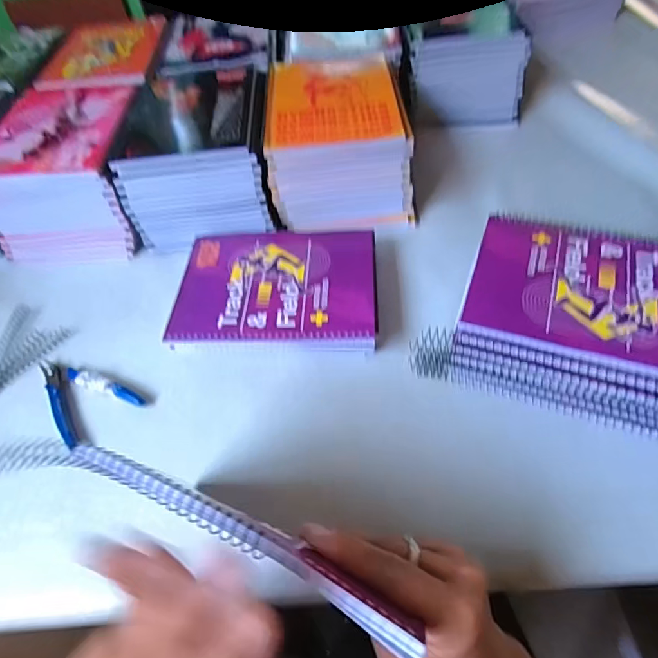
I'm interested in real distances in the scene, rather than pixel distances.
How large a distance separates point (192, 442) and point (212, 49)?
54.4 centimetres

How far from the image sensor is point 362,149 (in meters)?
0.470

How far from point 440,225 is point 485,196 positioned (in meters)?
0.097

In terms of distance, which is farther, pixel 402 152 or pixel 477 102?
pixel 477 102

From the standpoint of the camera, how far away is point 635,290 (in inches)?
14.54

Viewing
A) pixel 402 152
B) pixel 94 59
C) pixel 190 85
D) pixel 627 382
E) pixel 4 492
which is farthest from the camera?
pixel 94 59

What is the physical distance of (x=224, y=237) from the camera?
49.5 cm

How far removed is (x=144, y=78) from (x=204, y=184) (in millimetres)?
226

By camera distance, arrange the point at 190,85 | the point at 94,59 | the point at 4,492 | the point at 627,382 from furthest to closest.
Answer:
1. the point at 94,59
2. the point at 190,85
3. the point at 4,492
4. the point at 627,382

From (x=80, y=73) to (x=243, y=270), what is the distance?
0.402m

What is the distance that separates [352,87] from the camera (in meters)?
0.530

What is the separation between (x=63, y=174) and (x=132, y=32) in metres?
0.359

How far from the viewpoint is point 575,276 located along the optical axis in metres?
0.384

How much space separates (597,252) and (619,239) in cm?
3.0

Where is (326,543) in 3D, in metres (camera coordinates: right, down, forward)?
(-0.001, 0.104, 0.216)

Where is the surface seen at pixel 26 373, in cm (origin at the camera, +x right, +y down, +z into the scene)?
(-30.7, 4.5, 45.2)

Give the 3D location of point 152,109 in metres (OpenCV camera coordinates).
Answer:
(-0.211, -0.263, 0.534)

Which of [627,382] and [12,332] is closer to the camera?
[627,382]

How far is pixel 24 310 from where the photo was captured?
19.78 inches

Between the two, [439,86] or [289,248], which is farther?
[439,86]

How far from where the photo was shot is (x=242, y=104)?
52.7cm

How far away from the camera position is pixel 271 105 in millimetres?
515

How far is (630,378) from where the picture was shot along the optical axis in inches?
12.95
